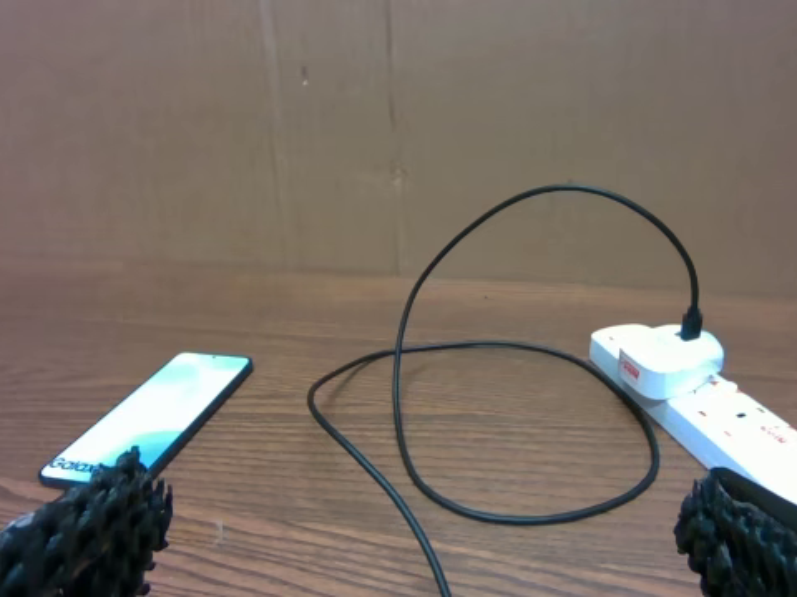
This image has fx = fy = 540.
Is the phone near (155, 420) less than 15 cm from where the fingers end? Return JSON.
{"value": false}

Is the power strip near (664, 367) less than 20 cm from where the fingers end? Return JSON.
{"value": false}

